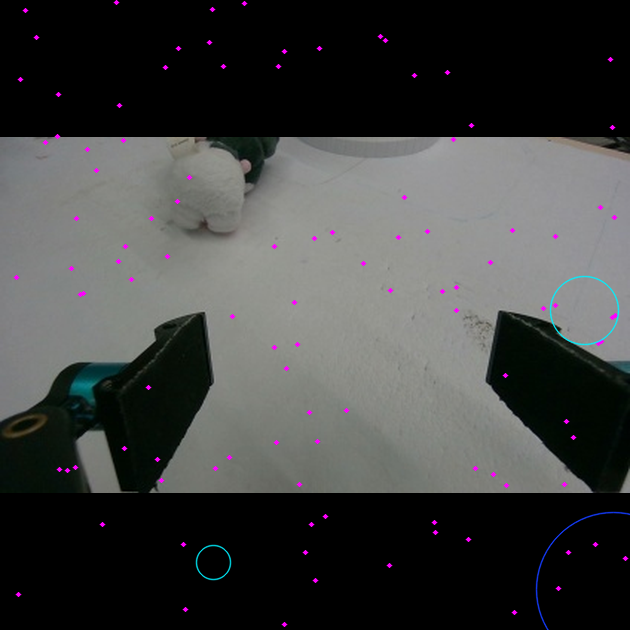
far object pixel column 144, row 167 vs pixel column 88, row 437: pixel column 144, row 167
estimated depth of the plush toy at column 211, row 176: 19.7 centimeters
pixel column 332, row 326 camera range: 18.1 centimeters
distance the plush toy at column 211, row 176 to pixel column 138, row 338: 10.6 centimeters
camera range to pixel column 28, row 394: 15.3 centimeters
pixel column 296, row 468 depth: 13.4 centimeters
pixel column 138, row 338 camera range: 17.2 centimeters
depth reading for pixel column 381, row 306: 19.1 centimeters
